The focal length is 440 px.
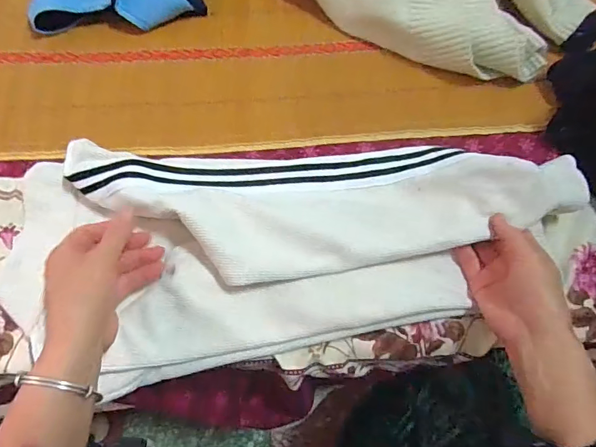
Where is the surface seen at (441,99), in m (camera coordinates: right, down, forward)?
(0.178, -0.155, 0.555)

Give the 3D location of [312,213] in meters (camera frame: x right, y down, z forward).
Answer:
(0.015, -0.010, 0.468)

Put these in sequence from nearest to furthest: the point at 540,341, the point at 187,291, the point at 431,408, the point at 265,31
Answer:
the point at 540,341, the point at 187,291, the point at 431,408, the point at 265,31

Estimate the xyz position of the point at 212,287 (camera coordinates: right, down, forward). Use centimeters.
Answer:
(-8.5, 6.3, 43.7)

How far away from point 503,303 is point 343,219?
17.2 centimetres

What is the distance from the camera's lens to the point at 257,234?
44.3 cm

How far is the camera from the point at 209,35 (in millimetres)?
592

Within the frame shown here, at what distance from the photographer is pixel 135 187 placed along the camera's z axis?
442 mm

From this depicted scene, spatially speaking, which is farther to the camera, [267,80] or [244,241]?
[267,80]

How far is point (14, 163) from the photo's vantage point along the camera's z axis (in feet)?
1.62

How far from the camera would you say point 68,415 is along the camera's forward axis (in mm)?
322

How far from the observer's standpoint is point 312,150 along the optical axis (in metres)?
0.51

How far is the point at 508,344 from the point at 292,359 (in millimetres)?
203

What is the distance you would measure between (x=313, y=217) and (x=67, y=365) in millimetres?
260

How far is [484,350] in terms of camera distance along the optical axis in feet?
1.51

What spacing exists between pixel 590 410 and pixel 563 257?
179 millimetres

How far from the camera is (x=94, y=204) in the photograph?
0.47m

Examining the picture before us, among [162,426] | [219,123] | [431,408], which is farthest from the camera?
[162,426]

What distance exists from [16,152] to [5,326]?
0.641 feet

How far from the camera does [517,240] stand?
434 mm

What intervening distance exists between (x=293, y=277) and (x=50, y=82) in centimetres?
39.3

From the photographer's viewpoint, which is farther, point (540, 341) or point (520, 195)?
point (520, 195)

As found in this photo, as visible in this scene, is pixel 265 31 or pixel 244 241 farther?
pixel 265 31
